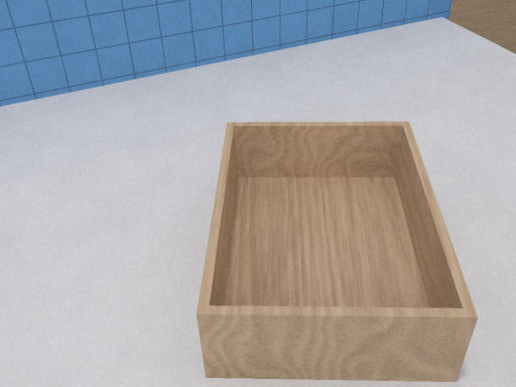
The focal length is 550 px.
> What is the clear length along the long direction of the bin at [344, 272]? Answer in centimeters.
about 17.9 cm
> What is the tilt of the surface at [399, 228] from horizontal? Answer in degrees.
about 0°
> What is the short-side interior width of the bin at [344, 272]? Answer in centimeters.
about 12.9 cm
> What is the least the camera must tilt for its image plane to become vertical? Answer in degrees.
about 38°
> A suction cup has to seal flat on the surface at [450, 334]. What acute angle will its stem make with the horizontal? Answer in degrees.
about 0°
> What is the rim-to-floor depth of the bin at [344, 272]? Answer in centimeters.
about 4.9 cm
